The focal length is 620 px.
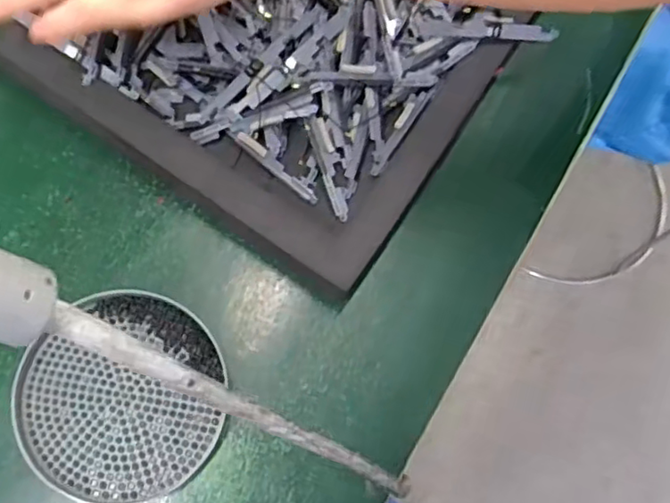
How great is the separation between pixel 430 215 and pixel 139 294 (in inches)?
7.53

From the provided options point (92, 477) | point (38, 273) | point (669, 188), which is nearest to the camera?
point (38, 273)

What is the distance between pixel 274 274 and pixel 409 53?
165 mm

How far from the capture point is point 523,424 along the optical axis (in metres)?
1.152

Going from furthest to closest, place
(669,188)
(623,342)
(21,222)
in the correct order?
(669,188), (623,342), (21,222)

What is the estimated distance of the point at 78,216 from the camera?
36.8 centimetres

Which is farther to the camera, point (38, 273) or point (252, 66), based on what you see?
point (252, 66)

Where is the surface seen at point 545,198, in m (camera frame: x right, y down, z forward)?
(0.133, -0.033, 0.420)

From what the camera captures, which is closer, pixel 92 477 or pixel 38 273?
pixel 38 273

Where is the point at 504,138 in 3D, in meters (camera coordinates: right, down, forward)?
(0.111, -0.075, 0.433)

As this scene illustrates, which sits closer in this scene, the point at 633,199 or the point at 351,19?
the point at 351,19

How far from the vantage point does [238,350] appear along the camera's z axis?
0.358m

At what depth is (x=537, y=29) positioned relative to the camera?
42.3 centimetres

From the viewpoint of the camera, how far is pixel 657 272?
44.16 inches

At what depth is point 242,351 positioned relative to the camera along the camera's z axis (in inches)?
14.10

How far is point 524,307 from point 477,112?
0.768 meters

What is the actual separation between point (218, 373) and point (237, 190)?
11.0cm

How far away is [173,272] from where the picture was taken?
0.366 meters

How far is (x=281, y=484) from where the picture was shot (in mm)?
334

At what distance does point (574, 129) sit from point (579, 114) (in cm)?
1.1

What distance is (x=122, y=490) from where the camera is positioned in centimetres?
31.5

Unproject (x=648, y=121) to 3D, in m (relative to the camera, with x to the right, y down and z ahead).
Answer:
(0.318, -0.132, 0.687)

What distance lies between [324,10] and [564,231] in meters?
0.962
